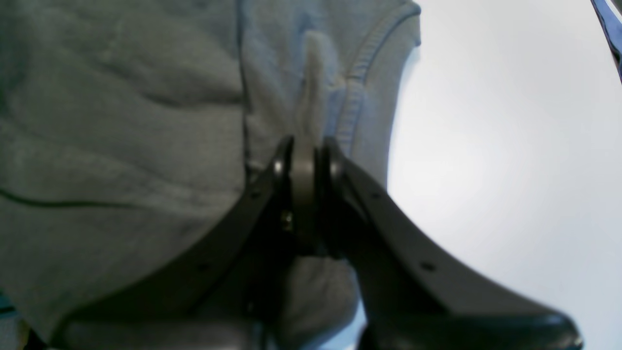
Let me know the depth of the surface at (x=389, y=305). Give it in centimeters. 6.7 cm.
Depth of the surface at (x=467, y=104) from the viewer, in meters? 0.155 m.
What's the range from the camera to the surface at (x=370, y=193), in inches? 3.3 in.
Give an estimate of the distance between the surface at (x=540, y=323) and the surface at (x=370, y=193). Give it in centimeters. 5.0 cm.
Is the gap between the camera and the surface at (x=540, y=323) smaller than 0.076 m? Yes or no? Yes.
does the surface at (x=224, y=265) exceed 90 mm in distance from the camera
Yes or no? No.
